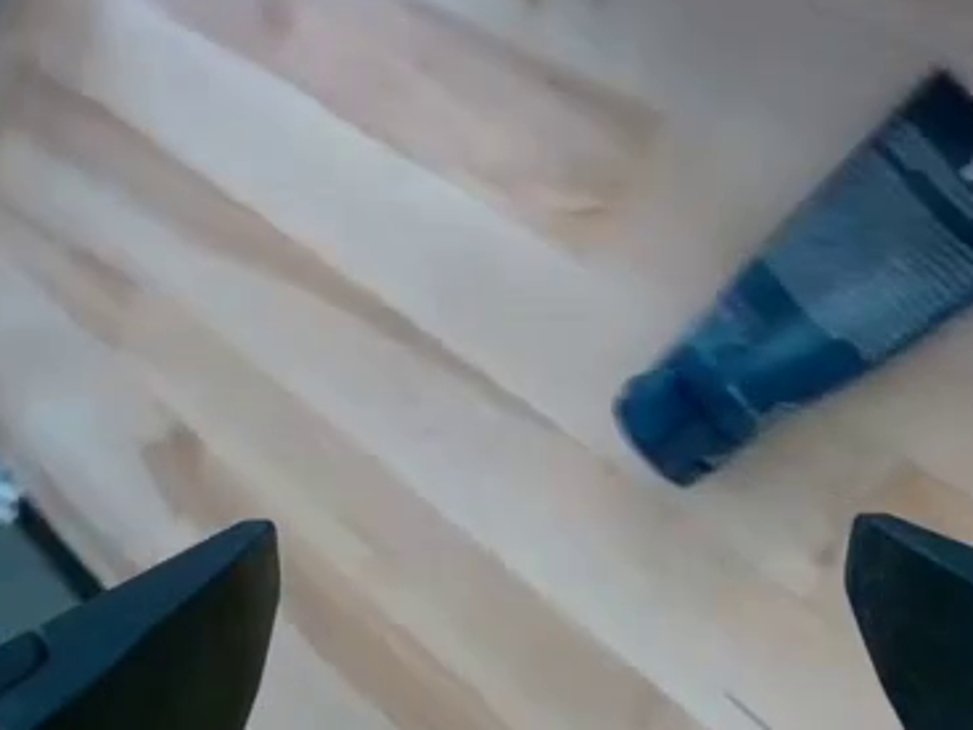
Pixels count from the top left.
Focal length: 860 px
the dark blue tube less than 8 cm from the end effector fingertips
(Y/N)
N.
